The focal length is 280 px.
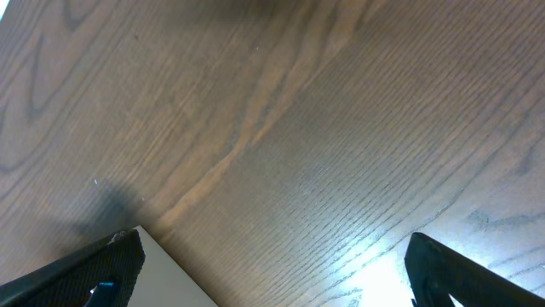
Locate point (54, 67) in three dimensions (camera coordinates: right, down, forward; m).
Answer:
(-0.264, -0.104, 0.336)

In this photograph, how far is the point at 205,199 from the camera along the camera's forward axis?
1.005ft

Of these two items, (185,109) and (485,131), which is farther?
(185,109)

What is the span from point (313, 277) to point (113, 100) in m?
0.299

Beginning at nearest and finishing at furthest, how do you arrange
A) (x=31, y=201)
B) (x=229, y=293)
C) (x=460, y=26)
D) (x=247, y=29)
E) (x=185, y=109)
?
(x=460, y=26), (x=247, y=29), (x=185, y=109), (x=229, y=293), (x=31, y=201)

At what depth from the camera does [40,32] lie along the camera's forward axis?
33.4 centimetres

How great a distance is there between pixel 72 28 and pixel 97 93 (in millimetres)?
80

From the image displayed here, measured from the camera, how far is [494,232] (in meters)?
0.234

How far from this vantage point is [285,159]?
0.901 ft

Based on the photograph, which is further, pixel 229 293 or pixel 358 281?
pixel 229 293

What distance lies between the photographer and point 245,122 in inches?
11.02

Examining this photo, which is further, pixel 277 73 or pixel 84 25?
pixel 84 25

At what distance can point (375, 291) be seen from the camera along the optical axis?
27.0 centimetres

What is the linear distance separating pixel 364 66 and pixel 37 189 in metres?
0.442

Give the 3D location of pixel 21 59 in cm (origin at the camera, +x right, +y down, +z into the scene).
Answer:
(-31.5, -11.8, 34.8)

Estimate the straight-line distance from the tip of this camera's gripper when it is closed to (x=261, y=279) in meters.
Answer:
0.233

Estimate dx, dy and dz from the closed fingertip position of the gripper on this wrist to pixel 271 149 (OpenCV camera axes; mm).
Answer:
(1, -37, 182)

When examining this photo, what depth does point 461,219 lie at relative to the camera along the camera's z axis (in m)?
0.240

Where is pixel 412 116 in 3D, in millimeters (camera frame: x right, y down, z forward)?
(123, -31, 238)

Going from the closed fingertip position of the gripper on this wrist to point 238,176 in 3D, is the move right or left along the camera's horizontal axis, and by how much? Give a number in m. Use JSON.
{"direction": "left", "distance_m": 0.032}

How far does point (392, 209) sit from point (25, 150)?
1.522 feet

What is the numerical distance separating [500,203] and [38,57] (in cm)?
51.9

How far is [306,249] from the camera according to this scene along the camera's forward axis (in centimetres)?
28.3

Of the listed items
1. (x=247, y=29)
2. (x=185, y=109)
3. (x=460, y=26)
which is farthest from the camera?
(x=185, y=109)

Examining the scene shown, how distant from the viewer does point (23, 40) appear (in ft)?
1.123

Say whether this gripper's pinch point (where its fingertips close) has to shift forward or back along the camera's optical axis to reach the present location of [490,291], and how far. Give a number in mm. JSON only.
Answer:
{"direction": "back", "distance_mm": 36}

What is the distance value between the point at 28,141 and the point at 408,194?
1.530ft
